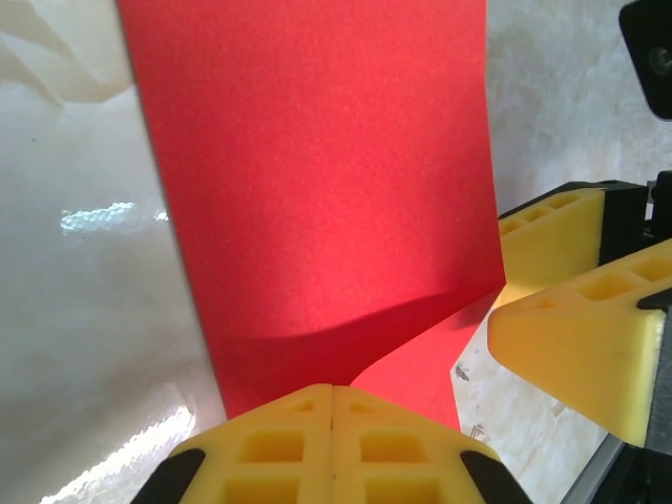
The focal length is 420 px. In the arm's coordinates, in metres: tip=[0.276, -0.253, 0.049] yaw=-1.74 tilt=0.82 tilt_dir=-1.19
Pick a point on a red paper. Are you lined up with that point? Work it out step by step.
Red paper: at (318, 126)
Going straight down, the gripper lands at: (267, 375)
Error right in the image: about 0.014 m
Error up in the image: about 0.068 m
Image right, in the arm's axes = (cos(yaw), sin(yaw)) = (cos(-1.74), sin(-1.74)) = (-0.168, -0.986)
Image up, in the arm's axes = (-sin(yaw), cos(yaw)) = (0.986, -0.168)
Move = error right * image right + error up * image up = 0.014 * (-0.168, -0.986) + 0.068 * (0.986, -0.168) = (0.065, -0.025) m
Goal = tip + move = (0.276, -0.253) + (0.065, -0.025) = (0.341, -0.278) m
Length of the move = sqrt(0.065^2 + (-0.025)^2) = 0.070 m
Lined up (within 0.02 m)? 0.070 >= 0.02, so no
